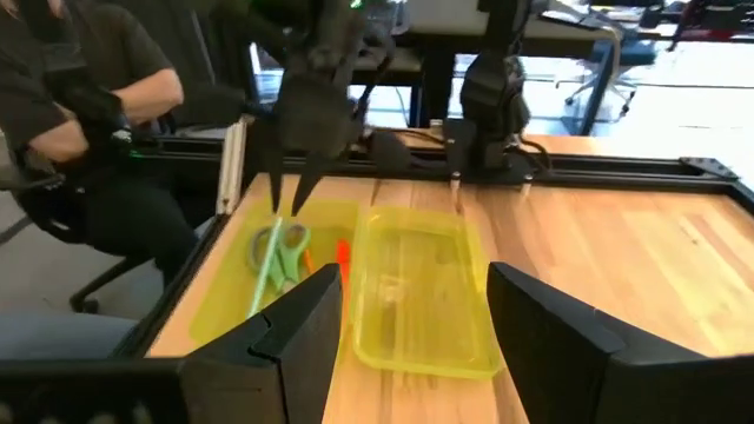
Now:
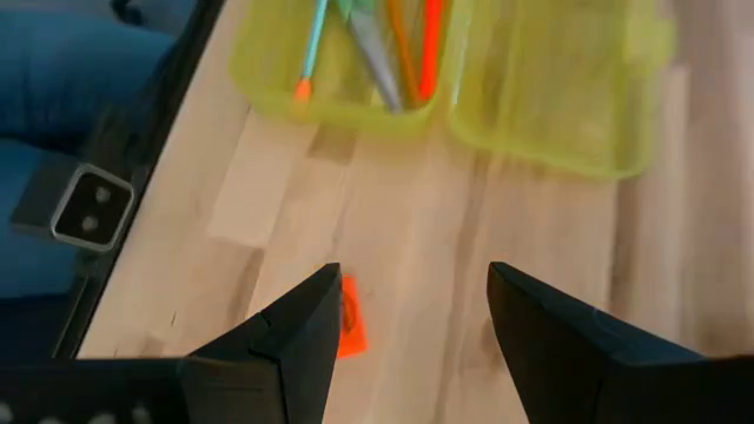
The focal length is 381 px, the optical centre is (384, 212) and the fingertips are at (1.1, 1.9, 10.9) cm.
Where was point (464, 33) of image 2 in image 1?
[361, 288]
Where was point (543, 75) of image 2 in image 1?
[423, 310]
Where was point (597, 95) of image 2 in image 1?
[463, 319]
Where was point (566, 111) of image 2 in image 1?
[444, 332]
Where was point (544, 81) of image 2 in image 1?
[425, 314]
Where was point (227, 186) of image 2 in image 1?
out of view
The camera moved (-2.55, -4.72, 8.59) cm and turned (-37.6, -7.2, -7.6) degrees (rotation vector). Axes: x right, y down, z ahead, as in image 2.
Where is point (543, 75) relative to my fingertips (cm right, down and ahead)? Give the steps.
In image 1: (423, 310)
Lens distortion: small
Corrected for the turn = (423, 310) rotated by (37.6, 7.2, 7.6) degrees = (481, 57)
Disparity in x = 481 - 543 = -62 px
Pixels from centre = 481 - 384 = 97 px
Depth = (focal length * move right - pixels from centre * move ahead) / disparity = (381 * (-2.55) - 97 * 8.59) / (-62) = (-971.55 - 833.23) / (-62) = -1804.78 / (-62) = 29.1 cm
Right of the camera: about 12.3 cm
Down from the camera: about -10.5 cm
Offset = (right, down, depth) - fingertips = (12.3, -10.5, 29.1) - (1.1, 1.9, 10.9) = (11.2, -12.4, 18.2) cm
If I closed now, would that point be between the fingertips? no
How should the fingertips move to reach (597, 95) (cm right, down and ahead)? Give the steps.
In image 1: (463, 319)
Lens distortion: small
Corrected for the turn = (463, 319) rotated by (37.6, 7.2, 7.6) degrees = (521, 73)
Disparity in x = 521 - 597 = -76 px
Pixels from centre = 521 - 384 = 137 px
Depth = (focal length * move right - pixels from centre * move ahead) / disparity = (381 * (-2.55) - 137 * 8.59) / (-76) = (-971.55 - 1176.83) / (-76) = -2148.38 / (-76) = 28.3 cm
Right of the camera: about 16.1 cm
Down from the camera: about -8.8 cm
Offset = (right, down, depth) - fingertips = (16.1, -8.8, 28.3) - (1.1, 1.9, 10.9) = (15.0, -10.7, 17.4) cm
If I closed now, would that point be between the fingertips? no
